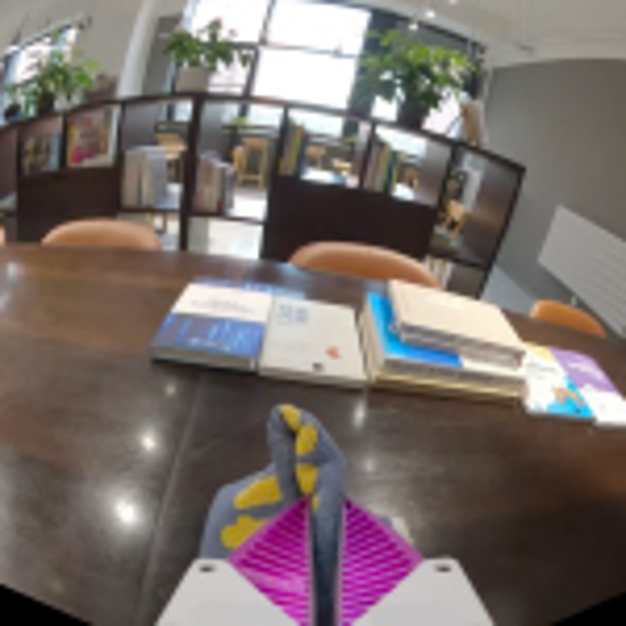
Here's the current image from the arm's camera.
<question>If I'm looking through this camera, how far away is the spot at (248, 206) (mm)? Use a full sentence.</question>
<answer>The spot at (248, 206) is at a depth of 1796 millimetres.</answer>
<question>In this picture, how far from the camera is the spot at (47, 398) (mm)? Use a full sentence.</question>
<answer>In this image, the depth of the spot at (47, 398) is roughly 372 millimetres.</answer>
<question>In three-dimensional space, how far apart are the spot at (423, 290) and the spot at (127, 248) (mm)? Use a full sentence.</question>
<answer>From the spot at (423, 290) to the spot at (127, 248) it is 698 millimetres.</answer>
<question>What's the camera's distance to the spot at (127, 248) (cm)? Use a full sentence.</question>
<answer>The spot at (127, 248) appears at a camera distance of 82.3 centimetres.</answer>
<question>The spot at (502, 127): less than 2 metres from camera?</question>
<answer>No.</answer>
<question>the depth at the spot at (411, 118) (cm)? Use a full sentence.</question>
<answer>The camera is separated from the spot at (411, 118) by 147.1 centimetres.</answer>
